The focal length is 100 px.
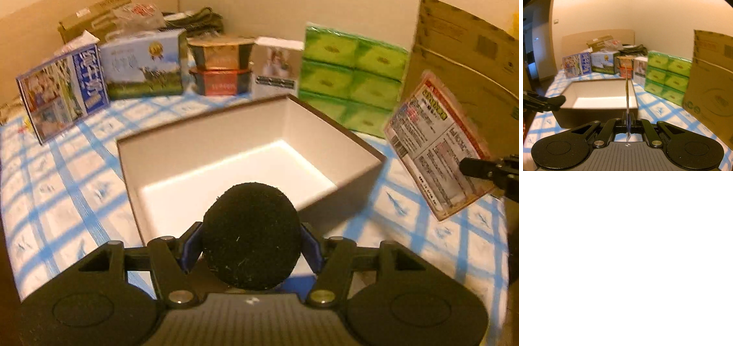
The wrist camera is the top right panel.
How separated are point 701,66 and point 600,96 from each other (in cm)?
54.4

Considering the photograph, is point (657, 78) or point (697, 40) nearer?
point (697, 40)

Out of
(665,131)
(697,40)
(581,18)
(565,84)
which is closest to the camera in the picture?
(665,131)

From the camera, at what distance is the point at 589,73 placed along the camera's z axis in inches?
36.94

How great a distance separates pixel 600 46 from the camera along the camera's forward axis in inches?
50.65

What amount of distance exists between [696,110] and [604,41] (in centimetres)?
140.2

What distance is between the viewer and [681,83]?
0.444m

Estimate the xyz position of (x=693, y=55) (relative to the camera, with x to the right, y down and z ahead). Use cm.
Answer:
(28.6, -15.1, 33.5)

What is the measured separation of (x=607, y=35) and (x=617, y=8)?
25.87 inches

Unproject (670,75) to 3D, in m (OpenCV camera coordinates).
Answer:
(0.226, -0.082, 0.479)

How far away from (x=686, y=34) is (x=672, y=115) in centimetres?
90.9

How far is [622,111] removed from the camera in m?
0.309

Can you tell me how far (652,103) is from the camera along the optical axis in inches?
19.95

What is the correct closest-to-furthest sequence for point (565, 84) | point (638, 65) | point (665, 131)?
1. point (665, 131)
2. point (638, 65)
3. point (565, 84)

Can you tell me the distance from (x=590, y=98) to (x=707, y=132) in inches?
25.26

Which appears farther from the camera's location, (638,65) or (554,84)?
(554,84)

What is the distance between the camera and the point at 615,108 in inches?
11.90

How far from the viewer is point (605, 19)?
1.405 m

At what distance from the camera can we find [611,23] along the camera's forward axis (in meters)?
1.482

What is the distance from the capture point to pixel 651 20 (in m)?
1.180

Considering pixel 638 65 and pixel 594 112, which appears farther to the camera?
pixel 638 65

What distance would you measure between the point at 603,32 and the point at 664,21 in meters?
1.036

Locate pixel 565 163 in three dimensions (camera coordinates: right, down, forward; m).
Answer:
(-0.032, 0.038, 0.032)
